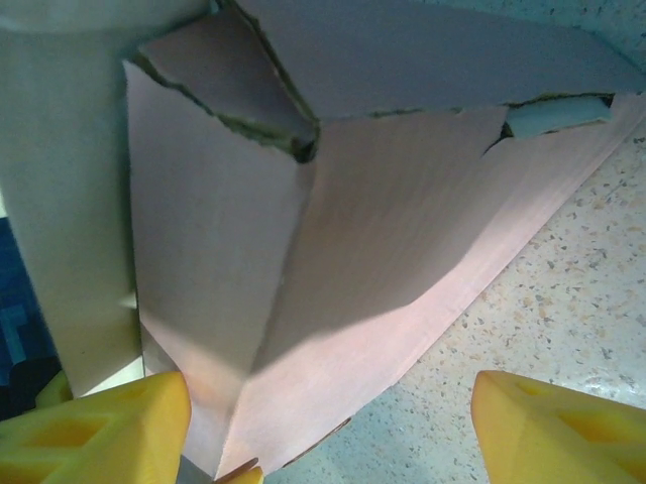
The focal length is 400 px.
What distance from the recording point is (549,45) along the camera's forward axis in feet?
0.335

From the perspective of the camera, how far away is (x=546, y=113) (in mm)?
80

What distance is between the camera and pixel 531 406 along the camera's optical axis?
2.81 inches

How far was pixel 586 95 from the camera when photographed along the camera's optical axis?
0.089 m

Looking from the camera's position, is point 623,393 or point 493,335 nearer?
point 623,393

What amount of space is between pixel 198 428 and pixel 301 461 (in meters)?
0.344

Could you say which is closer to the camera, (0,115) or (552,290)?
(0,115)

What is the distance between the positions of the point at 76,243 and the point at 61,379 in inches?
3.65

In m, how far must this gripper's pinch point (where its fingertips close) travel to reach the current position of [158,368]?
0.046

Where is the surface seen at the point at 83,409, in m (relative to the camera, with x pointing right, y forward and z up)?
(-0.045, 0.073, -0.031)

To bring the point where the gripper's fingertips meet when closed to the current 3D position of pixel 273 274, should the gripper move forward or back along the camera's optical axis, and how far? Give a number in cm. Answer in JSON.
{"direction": "back", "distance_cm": 3.3}

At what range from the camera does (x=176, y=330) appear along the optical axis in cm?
8.5

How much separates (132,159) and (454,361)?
0.192 metres

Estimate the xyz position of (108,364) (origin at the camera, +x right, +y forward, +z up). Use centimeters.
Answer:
(-5.4, 9.7, -2.9)

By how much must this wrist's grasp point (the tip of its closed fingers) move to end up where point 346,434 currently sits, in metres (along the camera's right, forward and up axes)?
(0.016, 0.223, -0.117)

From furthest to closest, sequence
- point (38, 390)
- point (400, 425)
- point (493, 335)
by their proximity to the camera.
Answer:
point (400, 425) > point (493, 335) > point (38, 390)

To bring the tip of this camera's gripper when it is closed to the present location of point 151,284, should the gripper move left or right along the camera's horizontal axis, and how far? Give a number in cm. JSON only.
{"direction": "left", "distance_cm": 3.7}

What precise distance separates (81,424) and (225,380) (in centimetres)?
2.7

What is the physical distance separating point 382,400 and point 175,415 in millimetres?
206

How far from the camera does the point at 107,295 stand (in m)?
0.081

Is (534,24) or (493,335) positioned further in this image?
(493,335)

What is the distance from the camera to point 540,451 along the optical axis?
0.215ft

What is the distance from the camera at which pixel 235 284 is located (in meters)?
0.065

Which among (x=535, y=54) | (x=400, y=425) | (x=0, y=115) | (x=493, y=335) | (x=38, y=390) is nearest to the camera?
(x=0, y=115)

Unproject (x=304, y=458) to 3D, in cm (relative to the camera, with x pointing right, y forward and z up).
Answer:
(-2.0, 39.7, -21.5)

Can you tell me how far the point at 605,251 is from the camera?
13.9 cm

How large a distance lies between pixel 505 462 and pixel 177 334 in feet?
0.239
